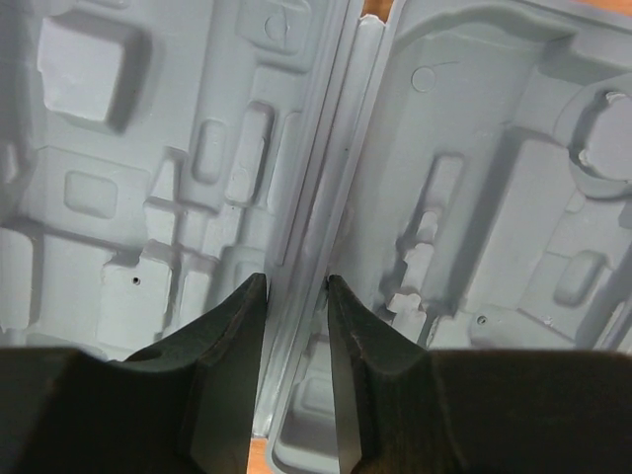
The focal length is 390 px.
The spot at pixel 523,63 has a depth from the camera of 12.8 centimeters.
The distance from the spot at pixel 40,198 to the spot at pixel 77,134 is 3.1 centimeters.
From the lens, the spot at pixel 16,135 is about 14.2 centimeters away.
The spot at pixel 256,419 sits 15.8 centimeters from the camera.
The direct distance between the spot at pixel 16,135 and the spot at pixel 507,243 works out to 18.6 centimeters.
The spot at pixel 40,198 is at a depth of 14.9 centimeters.
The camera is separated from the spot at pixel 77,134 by 14.1 centimeters.
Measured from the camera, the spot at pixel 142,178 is 14.5 centimeters away.
